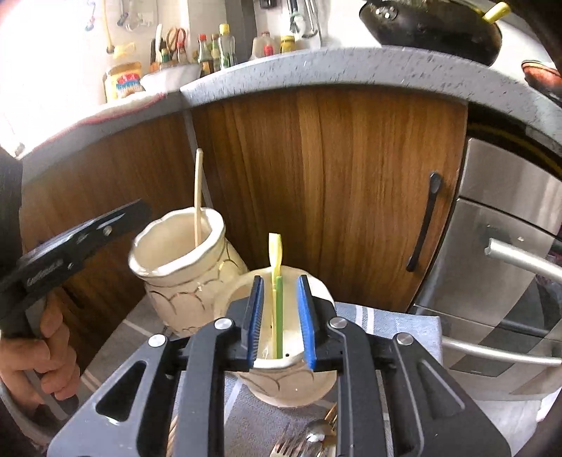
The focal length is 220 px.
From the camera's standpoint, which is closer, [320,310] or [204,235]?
[320,310]

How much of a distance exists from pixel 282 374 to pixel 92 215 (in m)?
0.377

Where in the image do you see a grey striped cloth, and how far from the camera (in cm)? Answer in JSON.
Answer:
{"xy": [382, 323], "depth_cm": 22.4}

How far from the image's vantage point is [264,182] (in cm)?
36.9

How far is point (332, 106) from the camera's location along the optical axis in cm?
23.1

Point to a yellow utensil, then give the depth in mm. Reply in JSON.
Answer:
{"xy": [275, 256], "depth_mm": 132}

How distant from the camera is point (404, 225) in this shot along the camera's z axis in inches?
10.31

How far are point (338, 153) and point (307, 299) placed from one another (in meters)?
0.224

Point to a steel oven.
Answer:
(509, 281)

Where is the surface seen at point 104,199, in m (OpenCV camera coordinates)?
(-0.303, -0.055, 0.284)

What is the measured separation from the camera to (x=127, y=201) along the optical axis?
0.327 metres

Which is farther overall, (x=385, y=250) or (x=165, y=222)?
(x=385, y=250)

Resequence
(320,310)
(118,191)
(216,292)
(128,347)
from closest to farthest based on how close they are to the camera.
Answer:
(320,310) → (216,292) → (128,347) → (118,191)

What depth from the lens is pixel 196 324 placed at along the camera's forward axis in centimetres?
14.4

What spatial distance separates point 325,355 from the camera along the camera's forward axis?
66 millimetres

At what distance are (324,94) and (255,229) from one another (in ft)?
0.993

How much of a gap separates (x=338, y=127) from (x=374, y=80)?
86mm

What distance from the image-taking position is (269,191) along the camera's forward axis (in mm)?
372

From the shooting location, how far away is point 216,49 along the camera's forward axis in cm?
51.0

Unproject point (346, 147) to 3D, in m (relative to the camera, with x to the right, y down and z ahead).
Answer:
(0.087, -0.106, 0.254)
